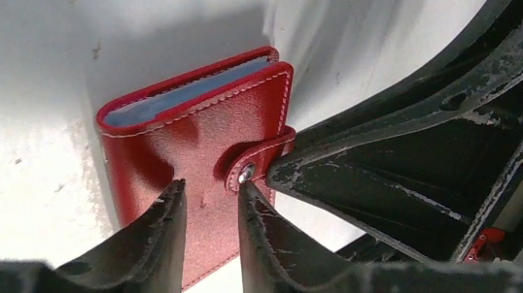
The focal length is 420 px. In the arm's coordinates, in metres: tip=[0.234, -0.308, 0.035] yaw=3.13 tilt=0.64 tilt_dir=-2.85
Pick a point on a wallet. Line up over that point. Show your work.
Wallet: at (193, 130)
Where the gripper would land: (189, 167)
Offset right in the picture ≈ 0.002 m
Offset up in the picture ≈ 0.017 m
Picture right, in the arm's axes = (cos(yaw), sin(yaw)) = (cos(3.13), sin(3.13)) = (-1.000, 0.012)
Picture up, in the arm's axes = (-sin(yaw), cos(yaw)) = (-0.012, -1.000)
Move = offset right × picture right + offset up × picture up = 0.002 × (-1.000, 0.012) + 0.017 × (-0.012, -1.000) = (-0.002, -0.017) m
New position = tip + move = (0.234, -0.308) + (-0.002, -0.017) = (0.232, -0.325) m
Distance to move = √((-0.002)² + (-0.017)²) = 0.017 m
Lined up already (within 0.02 m)? 0.017 < 0.02, so yes
